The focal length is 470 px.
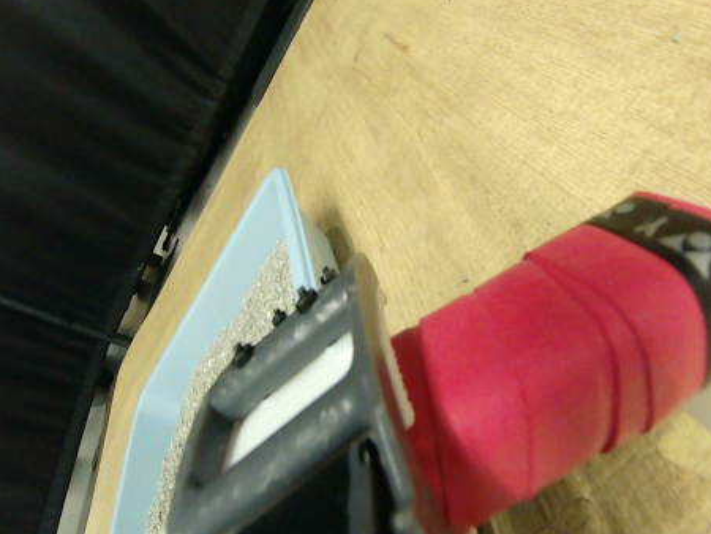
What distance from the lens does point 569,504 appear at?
0.133 m

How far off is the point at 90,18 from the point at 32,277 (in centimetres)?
36.0

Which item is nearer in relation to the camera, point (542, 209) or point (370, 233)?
point (542, 209)

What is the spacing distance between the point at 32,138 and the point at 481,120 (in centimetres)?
54.3

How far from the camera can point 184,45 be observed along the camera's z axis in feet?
1.653

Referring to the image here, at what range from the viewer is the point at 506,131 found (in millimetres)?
194

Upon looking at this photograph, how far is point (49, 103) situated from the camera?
510 mm

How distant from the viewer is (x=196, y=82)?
530mm

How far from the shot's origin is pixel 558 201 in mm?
164

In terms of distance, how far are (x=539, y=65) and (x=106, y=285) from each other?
2.043 feet

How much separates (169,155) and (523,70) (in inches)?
19.01

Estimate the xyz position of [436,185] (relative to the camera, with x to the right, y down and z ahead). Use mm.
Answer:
(38, -38, 218)

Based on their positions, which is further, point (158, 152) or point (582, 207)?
point (158, 152)

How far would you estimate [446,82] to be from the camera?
9.44 inches

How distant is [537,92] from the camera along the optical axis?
0.187 m

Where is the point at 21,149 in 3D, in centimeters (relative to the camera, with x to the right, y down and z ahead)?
(-38.9, -13.7, 53.5)

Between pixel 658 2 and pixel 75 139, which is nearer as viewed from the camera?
pixel 658 2

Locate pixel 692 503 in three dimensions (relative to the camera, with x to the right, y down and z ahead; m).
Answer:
(0.077, 0.053, 0.112)

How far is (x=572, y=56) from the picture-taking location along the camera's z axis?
0.179 m

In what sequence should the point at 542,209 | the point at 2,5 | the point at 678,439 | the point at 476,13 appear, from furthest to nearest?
the point at 2,5
the point at 476,13
the point at 542,209
the point at 678,439

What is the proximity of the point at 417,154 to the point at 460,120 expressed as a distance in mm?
28

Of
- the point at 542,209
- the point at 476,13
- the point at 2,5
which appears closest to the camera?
the point at 542,209

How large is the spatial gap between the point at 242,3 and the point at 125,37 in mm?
131
